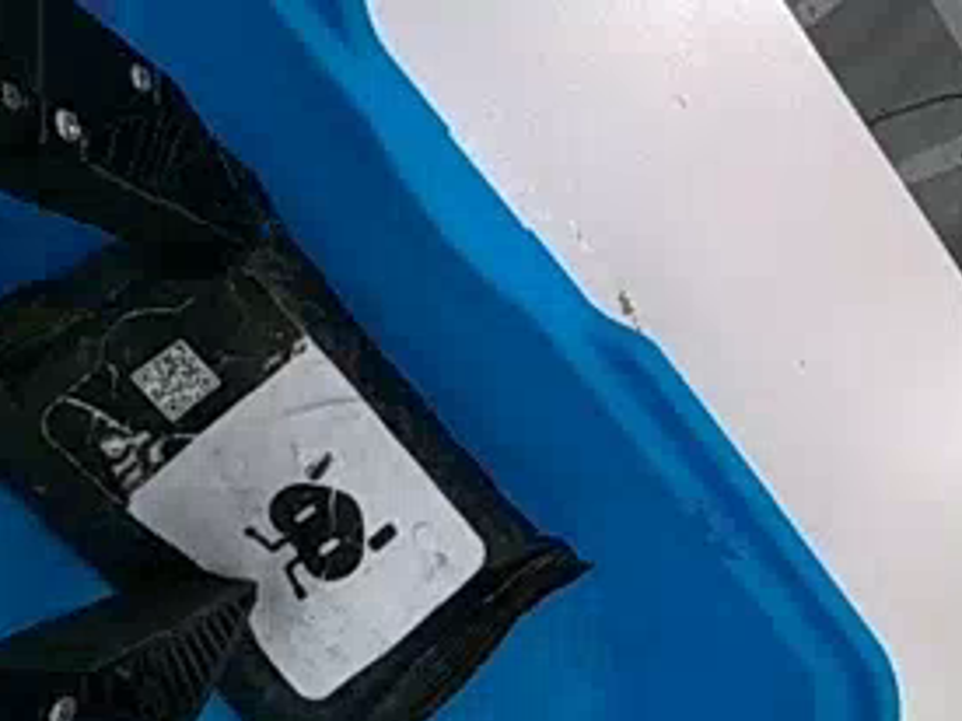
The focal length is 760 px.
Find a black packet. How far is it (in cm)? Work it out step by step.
Pixel: (176, 393)
Edges: (55, 281), (446, 697)
Size in the image = sqrt((446 - 55)^2 + (697 - 281)^2) = 571 px
Real size: about 13.0 cm
Distance = focal length * real size / size in the image = 760 * 13.0 / 571 = 17.3 cm
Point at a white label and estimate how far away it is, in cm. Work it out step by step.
Pixel: (299, 502)
Edges: (218, 423), (404, 636)
Size in the image = sqrt((404 - 218)^2 + (636 - 423)^2) = 283 px
Real size: about 6.6 cm
Distance = focal length * real size / size in the image = 760 * 6.6 / 283 = 17.7 cm
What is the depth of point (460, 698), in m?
0.212
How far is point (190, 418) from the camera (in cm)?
16.5
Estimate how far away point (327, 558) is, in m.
0.174
